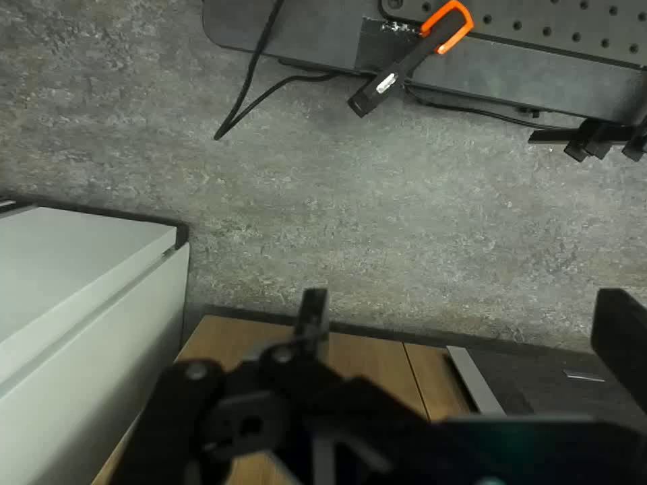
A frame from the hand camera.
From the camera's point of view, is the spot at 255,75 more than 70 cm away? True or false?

True.

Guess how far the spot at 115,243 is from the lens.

About 92.5 cm.

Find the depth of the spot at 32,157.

About 119.0 cm.

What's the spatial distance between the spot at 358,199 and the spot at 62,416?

About 75.3 cm.

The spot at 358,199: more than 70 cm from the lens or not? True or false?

True.

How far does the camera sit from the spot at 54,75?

About 114.3 cm.

